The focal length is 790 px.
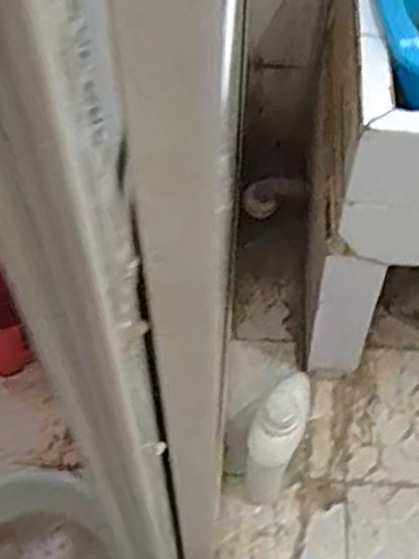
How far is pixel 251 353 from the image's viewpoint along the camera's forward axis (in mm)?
1689

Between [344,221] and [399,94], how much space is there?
0.216 m

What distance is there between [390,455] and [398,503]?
0.274 ft

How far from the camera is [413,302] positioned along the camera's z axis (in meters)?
1.693

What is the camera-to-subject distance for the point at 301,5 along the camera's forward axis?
4.873 ft

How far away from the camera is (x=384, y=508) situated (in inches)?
60.79

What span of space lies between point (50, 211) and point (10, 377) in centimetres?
140.1

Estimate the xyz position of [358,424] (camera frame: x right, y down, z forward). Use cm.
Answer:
(29.1, 27.4, 160.3)

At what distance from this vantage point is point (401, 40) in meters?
0.998

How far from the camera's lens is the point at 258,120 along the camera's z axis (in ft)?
5.682

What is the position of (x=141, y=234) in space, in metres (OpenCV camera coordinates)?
(-0.036, -0.025, 0.430)

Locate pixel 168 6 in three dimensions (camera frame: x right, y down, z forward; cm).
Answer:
(-1.7, -10.8, 30.3)

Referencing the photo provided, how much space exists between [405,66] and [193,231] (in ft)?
2.140

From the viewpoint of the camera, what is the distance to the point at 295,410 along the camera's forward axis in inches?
50.07

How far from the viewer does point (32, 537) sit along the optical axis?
146.4cm

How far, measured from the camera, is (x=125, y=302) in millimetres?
418
